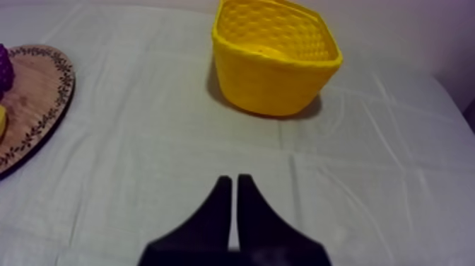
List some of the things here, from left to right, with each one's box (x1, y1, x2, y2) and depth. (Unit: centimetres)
round wooden board: [0, 45, 75, 179], 32.0 cm
yellow basket: [212, 0, 343, 116], 30.2 cm

